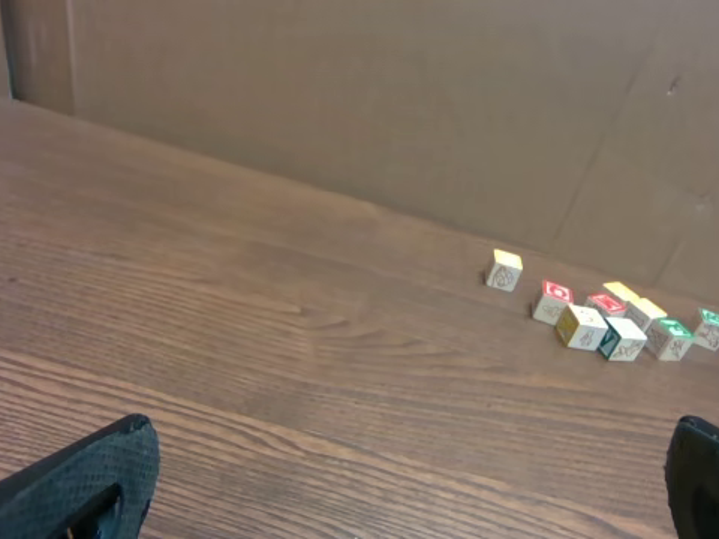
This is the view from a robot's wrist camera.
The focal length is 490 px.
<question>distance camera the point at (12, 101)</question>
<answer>648 mm</answer>
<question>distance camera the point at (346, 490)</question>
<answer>272 mm</answer>
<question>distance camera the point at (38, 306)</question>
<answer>347 mm</answer>
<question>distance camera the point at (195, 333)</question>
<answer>356 mm</answer>
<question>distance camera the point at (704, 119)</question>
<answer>503 mm</answer>
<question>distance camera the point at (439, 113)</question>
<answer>563 mm</answer>
